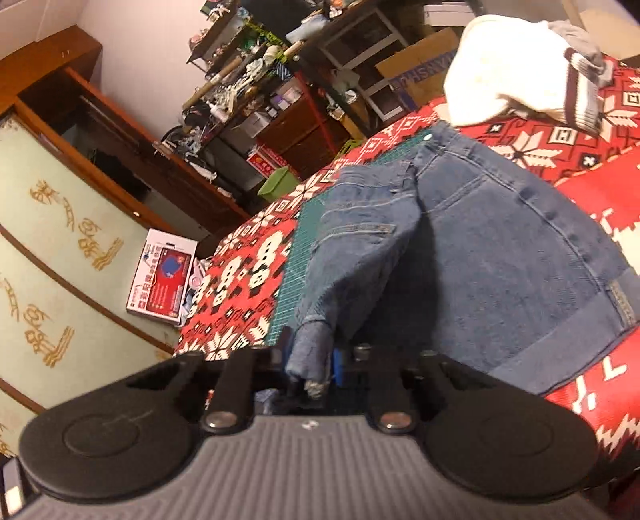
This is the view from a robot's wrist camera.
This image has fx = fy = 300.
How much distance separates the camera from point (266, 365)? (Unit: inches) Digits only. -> 3.6
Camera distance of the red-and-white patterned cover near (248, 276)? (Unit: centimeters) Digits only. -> 54.7
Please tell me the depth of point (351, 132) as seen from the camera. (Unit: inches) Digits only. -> 64.3
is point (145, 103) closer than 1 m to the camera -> nope
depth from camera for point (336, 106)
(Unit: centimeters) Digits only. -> 155.0
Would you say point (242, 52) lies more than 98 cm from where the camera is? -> yep
